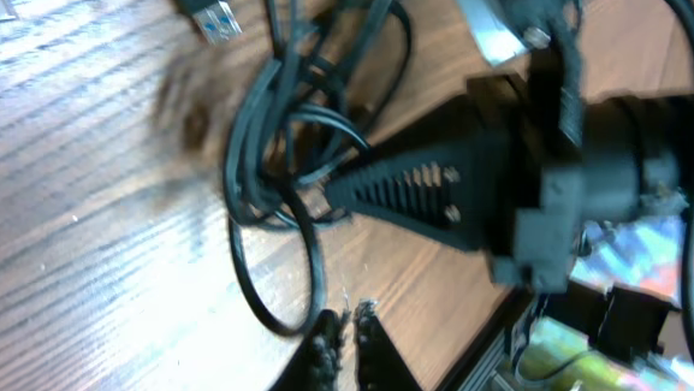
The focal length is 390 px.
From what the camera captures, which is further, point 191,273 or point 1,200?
point 191,273

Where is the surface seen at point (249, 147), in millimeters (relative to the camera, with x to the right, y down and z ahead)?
(-43, -21, 171)

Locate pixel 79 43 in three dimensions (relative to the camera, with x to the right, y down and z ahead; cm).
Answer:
(-8.6, -4.9, 12.6)

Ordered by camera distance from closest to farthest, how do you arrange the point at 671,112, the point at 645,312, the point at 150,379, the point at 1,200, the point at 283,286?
the point at 1,200
the point at 671,112
the point at 150,379
the point at 283,286
the point at 645,312

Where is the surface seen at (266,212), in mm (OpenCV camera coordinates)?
(-38, 8, 185)

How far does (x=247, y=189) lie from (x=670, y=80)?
40.23 inches

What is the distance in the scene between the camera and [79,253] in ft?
0.474

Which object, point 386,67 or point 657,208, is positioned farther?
point 386,67

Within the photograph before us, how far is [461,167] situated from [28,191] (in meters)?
0.157

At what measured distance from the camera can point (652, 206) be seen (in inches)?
6.17

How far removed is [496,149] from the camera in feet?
0.510

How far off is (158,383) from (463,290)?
298mm

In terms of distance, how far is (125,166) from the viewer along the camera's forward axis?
146 mm

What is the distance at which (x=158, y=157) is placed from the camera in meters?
0.153

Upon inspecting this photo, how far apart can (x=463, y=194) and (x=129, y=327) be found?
0.154 meters

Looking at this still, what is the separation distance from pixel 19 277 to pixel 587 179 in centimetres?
21.2

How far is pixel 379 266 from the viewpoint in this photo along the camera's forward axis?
280 millimetres

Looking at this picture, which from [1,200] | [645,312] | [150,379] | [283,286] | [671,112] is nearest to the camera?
[1,200]

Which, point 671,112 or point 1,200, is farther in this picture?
point 671,112

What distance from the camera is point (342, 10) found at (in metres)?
0.190

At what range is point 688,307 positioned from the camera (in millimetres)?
177

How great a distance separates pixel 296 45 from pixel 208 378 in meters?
0.173

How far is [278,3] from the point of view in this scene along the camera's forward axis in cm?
16.8
